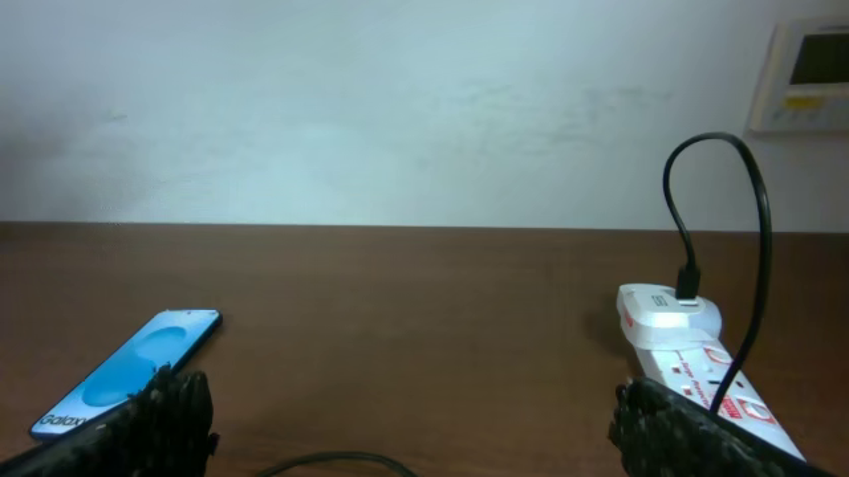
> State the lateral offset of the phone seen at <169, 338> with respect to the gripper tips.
Probably 247 millimeters left.
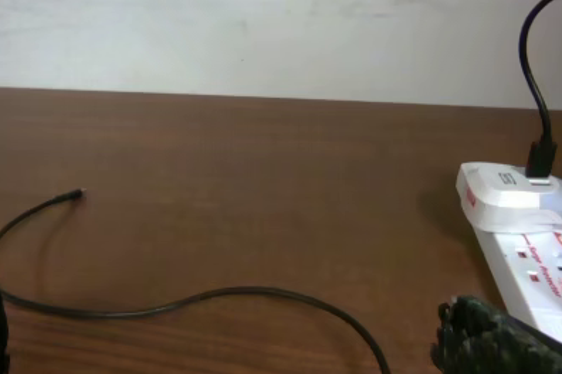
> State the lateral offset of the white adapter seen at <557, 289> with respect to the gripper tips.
Probably 204 millimeters right.
